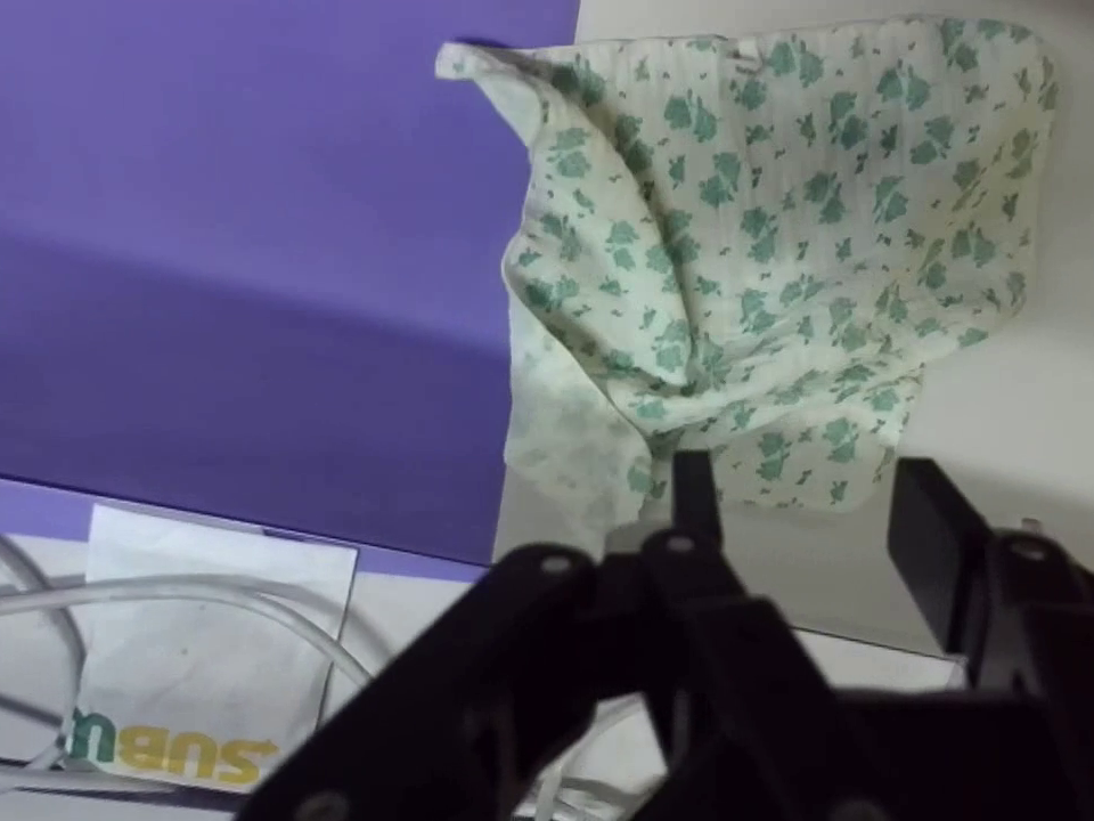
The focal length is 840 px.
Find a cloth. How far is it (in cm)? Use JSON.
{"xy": [801, 228], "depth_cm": 41.9}
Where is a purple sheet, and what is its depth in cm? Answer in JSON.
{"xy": [210, 170], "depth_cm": 38.0}
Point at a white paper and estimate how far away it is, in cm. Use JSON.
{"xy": [210, 639], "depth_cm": 43.8}
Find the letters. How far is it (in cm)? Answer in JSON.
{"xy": [169, 746], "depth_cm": 45.1}
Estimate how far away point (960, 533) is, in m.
0.136
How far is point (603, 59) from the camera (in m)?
0.384
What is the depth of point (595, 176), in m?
0.394
